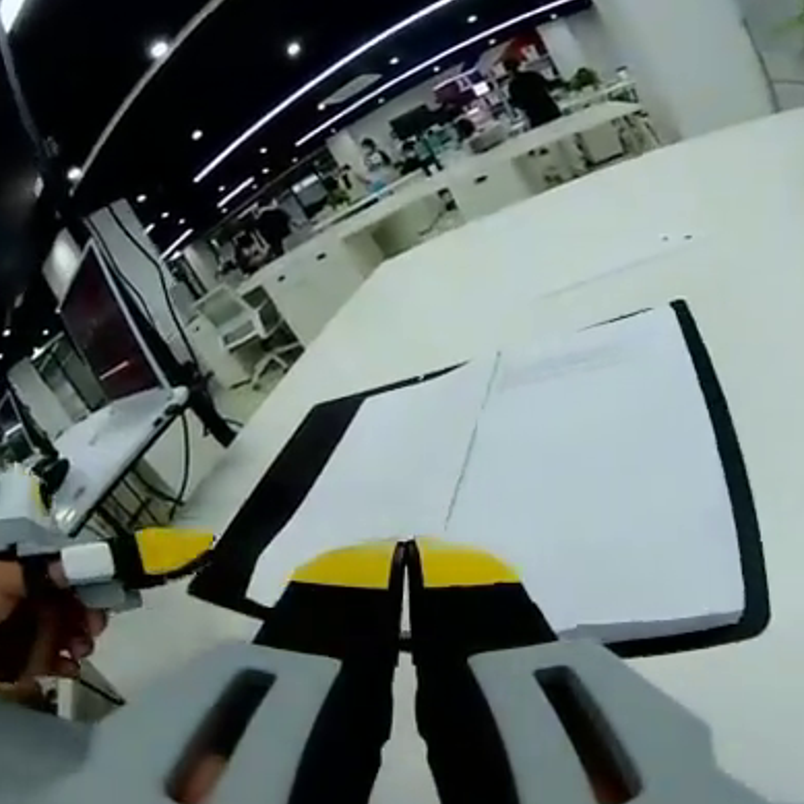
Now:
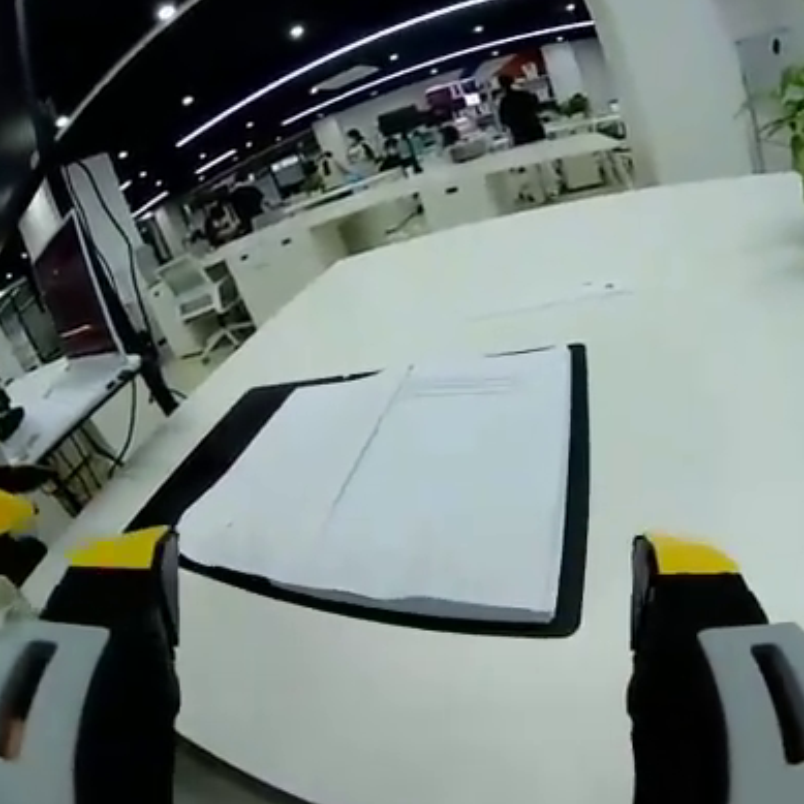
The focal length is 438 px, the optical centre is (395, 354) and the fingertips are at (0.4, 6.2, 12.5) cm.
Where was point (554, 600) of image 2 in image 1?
[743, 594]
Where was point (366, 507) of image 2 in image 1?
[489, 521]
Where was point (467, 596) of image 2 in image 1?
[641, 614]
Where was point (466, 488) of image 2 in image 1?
[606, 479]
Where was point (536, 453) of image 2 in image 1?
[675, 425]
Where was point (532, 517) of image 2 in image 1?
[699, 497]
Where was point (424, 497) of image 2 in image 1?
[558, 497]
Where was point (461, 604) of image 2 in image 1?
[633, 624]
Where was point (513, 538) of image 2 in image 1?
[679, 528]
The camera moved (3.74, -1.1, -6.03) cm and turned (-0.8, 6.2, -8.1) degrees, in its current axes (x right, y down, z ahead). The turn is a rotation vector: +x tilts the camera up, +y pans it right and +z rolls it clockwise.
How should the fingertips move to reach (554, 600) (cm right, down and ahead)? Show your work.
In image 1: (743, 594)
Lens distortion: too large to triangulate
Depth by eye ≈ 20.8 cm
Right of the camera ≈ 9.1 cm
Down from the camera ≈ 14.0 cm
From the fingertips = (right, down, depth) − fingertips = (9.1, 14.0, 20.8) − (0.4, 6.2, 12.5) = (8.7, 7.8, 8.3) cm
Would the fingertips close on that exact spot? no
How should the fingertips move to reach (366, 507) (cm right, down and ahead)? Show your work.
In image 1: (489, 521)
Lens distortion: too large to triangulate
Depth by eye ≈ 33.3 cm
Right of the camera ≈ -2.3 cm
Down from the camera ≈ 12.2 cm
From the fingertips = (right, down, depth) − fingertips = (-2.3, 12.2, 33.3) − (0.4, 6.2, 12.5) = (-2.7, 6.0, 20.8) cm
Would the fingertips close on that exact spot? no
